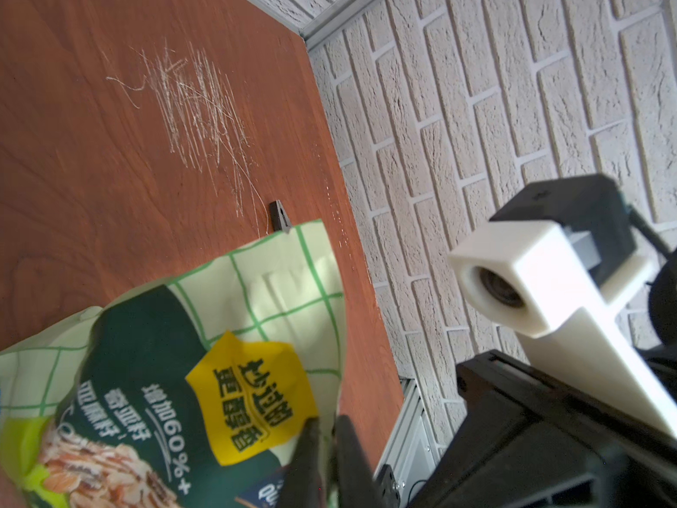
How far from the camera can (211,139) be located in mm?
320

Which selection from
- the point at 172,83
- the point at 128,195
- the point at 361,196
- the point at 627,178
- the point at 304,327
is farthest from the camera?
the point at 361,196

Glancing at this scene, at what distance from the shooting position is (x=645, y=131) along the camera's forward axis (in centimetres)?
42.0

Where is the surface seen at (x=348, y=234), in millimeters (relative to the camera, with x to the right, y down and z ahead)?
(17, -33, 558)

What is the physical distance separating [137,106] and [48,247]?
5.45 inches

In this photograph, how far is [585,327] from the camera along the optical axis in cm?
9.2

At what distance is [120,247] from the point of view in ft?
0.725

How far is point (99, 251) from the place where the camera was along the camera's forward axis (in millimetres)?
209

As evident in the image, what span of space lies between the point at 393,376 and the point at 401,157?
411mm

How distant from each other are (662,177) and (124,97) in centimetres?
66.1

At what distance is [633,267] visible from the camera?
3.76 inches

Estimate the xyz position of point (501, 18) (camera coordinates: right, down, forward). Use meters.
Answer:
(0.249, -0.338, 0.462)

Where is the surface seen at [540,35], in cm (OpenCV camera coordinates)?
(29.7, -30.1, 44.6)

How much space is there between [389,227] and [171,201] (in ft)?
1.415

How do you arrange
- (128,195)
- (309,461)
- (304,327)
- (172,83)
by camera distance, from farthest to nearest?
(172,83), (128,195), (304,327), (309,461)

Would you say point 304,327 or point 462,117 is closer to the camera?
point 304,327

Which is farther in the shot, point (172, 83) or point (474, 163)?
point (474, 163)

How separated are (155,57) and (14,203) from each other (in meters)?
0.184

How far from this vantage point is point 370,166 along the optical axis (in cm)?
60.1

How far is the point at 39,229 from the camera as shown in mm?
183

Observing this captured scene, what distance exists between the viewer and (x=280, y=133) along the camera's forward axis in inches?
16.99

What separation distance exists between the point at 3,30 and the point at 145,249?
15.7 centimetres

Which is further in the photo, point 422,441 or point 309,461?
point 422,441
